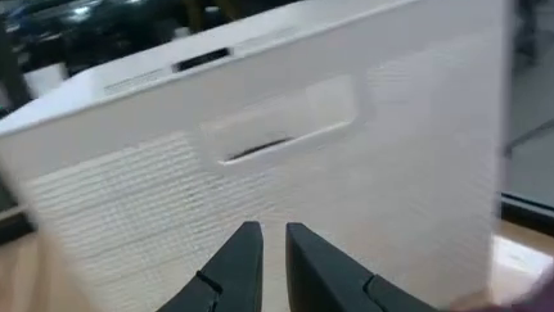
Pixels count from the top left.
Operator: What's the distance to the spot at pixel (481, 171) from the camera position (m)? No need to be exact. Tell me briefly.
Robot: Depth: 0.27 metres.
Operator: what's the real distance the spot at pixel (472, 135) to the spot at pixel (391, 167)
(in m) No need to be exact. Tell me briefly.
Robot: About 0.05 metres.
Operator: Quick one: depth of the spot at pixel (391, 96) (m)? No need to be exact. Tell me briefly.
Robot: I'd estimate 0.23 metres.
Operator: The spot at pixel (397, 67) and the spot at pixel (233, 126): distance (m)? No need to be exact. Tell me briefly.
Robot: roughly 0.09 metres
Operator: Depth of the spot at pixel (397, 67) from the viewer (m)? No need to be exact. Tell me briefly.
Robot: About 0.22 metres from the camera.
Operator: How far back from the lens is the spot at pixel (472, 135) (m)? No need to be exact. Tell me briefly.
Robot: Its depth is about 0.26 metres.
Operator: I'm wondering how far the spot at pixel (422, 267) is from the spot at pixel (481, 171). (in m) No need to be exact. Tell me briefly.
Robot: I get 0.07 metres.
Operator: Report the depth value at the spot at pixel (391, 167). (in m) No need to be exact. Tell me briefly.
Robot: It's roughly 0.24 metres from the lens.
